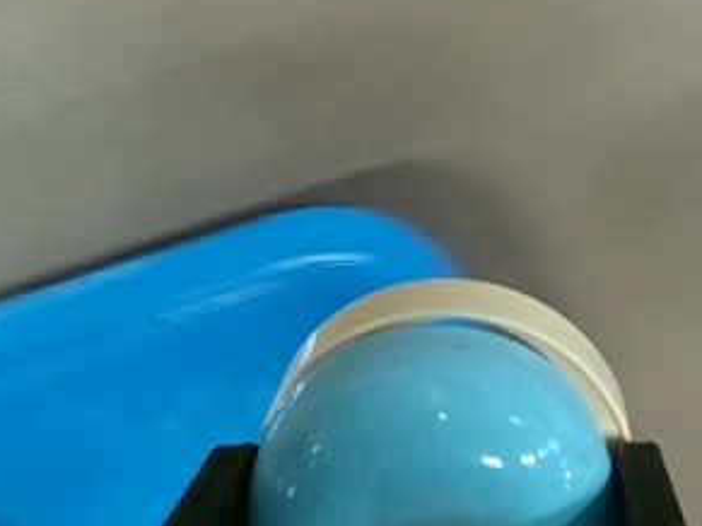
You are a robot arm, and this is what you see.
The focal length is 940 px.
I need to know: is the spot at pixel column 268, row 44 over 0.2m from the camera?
yes
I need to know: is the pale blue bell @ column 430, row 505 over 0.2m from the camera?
no
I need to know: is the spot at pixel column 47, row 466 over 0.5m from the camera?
no
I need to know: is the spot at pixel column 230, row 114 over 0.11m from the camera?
yes
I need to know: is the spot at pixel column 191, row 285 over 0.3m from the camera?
no
